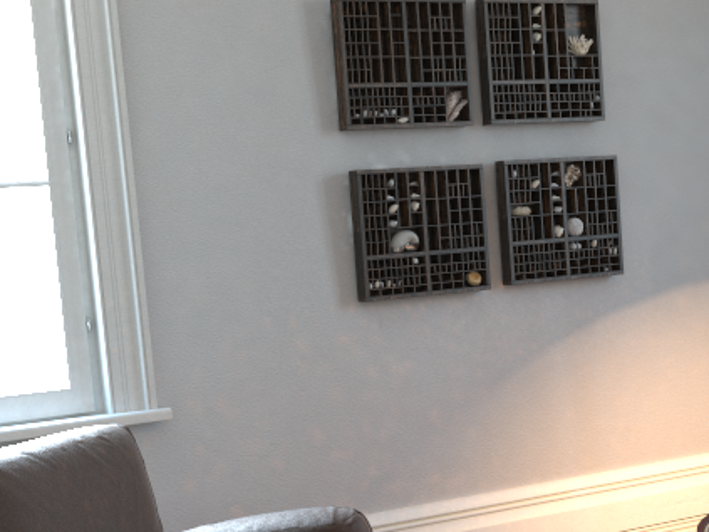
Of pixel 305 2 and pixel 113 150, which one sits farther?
pixel 305 2

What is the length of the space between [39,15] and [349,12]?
0.97 metres

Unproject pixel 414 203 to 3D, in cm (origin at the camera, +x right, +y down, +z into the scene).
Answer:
(19, -20, 478)

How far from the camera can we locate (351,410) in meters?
4.70

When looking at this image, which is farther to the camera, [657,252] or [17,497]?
[657,252]

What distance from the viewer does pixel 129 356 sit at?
437 cm

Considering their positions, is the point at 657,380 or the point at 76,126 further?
the point at 657,380

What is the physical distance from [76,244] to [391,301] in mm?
1030

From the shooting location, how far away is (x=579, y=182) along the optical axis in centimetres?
510

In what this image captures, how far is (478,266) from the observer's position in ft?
16.0

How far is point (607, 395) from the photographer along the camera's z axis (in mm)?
5155

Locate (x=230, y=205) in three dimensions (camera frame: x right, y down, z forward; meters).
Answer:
(-0.38, -0.18, 4.56)

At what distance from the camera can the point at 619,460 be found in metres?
5.16

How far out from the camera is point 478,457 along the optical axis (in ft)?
16.1

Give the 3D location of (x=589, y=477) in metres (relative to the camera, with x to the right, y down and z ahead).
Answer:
(0.81, 0.73, 5.09)

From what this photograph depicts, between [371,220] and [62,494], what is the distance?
69.9 inches

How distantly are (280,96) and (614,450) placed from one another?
1.71m

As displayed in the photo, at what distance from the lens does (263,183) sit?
461 cm

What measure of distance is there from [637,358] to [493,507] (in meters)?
0.79

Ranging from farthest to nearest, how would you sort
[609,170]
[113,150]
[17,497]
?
[609,170]
[113,150]
[17,497]

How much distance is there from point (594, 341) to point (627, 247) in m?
0.37

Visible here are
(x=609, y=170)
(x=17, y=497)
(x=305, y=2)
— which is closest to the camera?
(x=17, y=497)

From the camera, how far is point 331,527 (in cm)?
346
